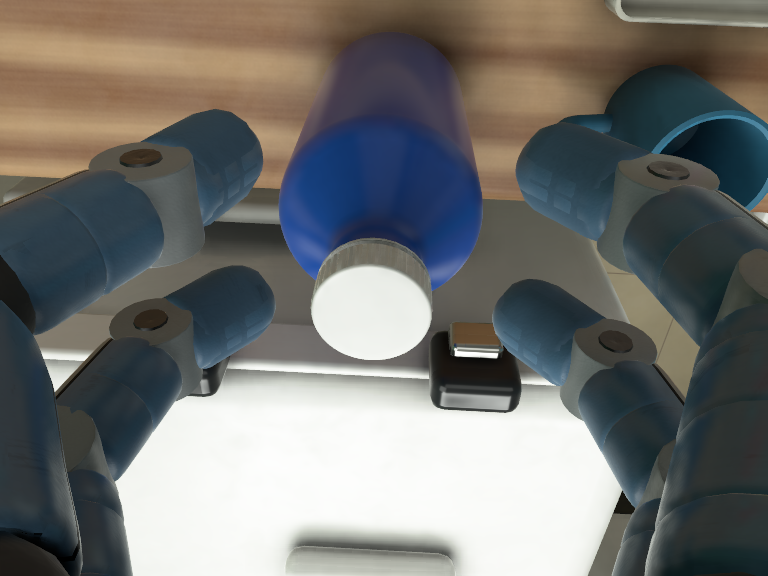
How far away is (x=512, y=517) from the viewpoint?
0.52 metres

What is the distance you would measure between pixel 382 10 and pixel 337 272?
0.22 m

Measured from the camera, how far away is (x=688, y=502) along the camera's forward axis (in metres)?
0.06

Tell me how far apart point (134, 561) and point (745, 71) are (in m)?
0.63

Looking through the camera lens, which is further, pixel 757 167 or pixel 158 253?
pixel 757 167

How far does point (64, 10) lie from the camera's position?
1.211 ft

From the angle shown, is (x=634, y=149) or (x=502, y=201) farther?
(x=502, y=201)

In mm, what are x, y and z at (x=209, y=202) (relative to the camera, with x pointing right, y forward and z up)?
(-31, 109, 15)

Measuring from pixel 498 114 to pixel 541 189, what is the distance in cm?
29.6

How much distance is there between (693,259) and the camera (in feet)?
0.28

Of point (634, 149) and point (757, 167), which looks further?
point (757, 167)

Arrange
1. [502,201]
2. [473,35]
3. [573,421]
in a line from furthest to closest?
1. [502,201]
2. [573,421]
3. [473,35]

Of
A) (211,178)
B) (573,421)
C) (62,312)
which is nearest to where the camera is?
(62,312)

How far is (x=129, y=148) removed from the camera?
4.13 inches

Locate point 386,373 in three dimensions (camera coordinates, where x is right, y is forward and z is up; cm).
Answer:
(0.2, 43.5, -6.0)

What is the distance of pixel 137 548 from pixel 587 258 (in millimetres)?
493

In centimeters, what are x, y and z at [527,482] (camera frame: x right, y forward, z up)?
(11.4, 49.3, -15.5)

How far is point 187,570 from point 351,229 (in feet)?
1.60

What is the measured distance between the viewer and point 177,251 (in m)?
0.10

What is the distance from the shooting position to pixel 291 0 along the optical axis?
0.36 meters

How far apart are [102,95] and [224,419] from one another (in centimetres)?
24.0

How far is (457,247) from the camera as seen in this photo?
26.0 cm

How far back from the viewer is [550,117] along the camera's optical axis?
395mm
